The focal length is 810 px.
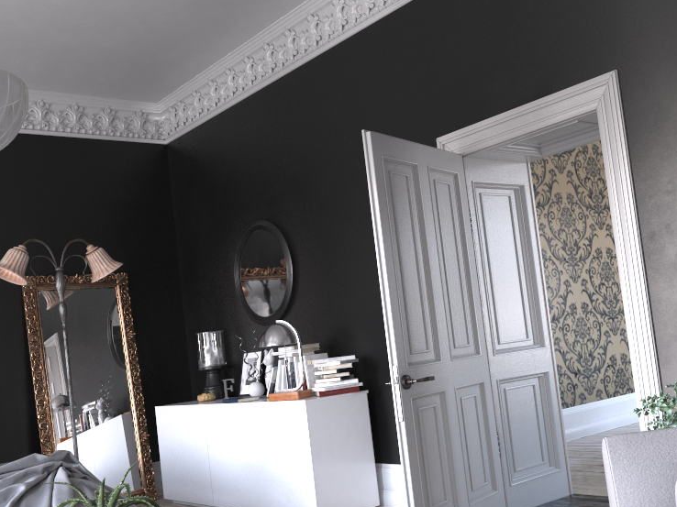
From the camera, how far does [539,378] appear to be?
5529 mm

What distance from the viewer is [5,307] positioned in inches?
290

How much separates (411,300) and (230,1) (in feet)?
9.93

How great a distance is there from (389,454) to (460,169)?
7.12ft

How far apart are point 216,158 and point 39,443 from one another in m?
3.04

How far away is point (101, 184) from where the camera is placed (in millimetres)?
8105

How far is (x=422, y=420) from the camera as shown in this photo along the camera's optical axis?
4.45 m

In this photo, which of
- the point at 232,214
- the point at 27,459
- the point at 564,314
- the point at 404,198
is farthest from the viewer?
the point at 564,314

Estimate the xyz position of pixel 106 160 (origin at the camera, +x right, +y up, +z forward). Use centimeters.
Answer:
(-227, 91, 818)

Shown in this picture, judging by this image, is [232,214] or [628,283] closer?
[628,283]

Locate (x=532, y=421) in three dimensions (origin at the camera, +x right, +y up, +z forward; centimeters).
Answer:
(132, -114, 542)

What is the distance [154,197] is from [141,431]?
2356mm

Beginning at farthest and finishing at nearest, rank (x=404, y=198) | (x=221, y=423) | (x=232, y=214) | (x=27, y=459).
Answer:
(x=232, y=214) → (x=221, y=423) → (x=27, y=459) → (x=404, y=198)

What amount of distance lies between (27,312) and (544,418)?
15.2 feet

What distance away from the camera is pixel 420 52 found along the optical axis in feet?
18.3

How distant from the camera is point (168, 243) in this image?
8.42m

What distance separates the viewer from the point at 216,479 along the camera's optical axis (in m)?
6.62

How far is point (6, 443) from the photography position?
718 centimetres

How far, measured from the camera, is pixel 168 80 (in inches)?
309

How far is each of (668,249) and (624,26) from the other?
4.03 feet

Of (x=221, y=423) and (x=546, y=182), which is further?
(x=546, y=182)

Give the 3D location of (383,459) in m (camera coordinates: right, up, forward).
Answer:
(0.34, -1.53, 5.96)

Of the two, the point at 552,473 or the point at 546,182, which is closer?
the point at 552,473
